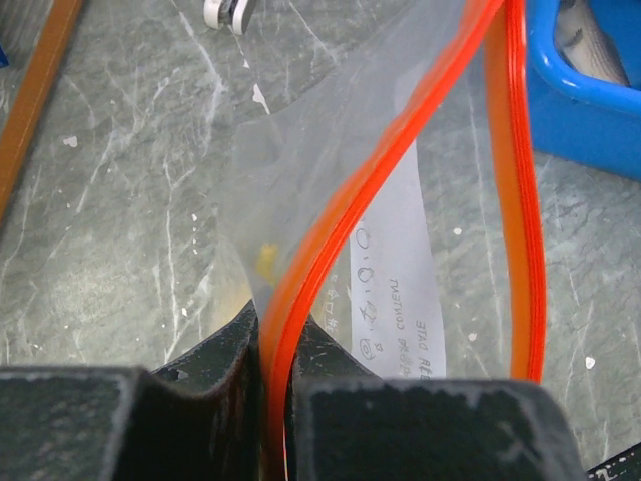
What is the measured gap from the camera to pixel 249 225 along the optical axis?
385mm

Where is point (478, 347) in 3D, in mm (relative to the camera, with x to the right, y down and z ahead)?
(136, 92, 379)

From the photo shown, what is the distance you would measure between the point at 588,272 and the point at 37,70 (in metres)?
0.534

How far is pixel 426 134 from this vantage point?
1.406 ft

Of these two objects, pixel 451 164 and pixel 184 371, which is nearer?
pixel 184 371

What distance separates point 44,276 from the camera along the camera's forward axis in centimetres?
34.7

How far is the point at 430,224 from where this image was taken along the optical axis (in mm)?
403

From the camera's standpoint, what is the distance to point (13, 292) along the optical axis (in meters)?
0.340

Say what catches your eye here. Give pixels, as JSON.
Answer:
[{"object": "clear zip-top bag", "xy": [324, 149]}]

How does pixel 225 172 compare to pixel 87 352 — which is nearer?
pixel 87 352

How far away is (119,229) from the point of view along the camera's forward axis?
366 millimetres

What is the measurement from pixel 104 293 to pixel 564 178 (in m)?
0.439

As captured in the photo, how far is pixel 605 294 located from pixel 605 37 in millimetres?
258

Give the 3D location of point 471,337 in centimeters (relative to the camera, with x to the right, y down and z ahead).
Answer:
(13.0, 8.4, 38.1)

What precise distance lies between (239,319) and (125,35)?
0.417 m

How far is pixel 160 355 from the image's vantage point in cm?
34.4

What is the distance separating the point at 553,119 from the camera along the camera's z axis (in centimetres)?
37.4

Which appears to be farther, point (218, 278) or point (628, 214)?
point (628, 214)
